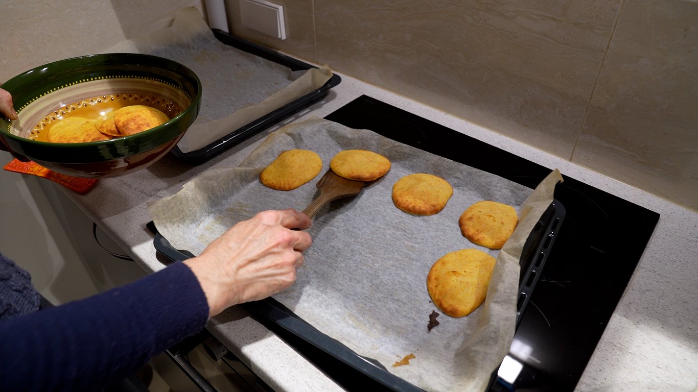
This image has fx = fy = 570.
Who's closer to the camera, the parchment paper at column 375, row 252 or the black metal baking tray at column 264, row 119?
It looks like the parchment paper is nearer.

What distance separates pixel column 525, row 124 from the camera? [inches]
It's about 31 inches away.

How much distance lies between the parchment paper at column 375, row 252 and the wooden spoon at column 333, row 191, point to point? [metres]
Just about 0.10 metres.

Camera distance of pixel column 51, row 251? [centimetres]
About 98 centimetres.

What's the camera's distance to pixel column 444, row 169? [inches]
Depth: 29 inches.

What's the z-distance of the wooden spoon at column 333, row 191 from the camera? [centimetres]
About 70 centimetres.

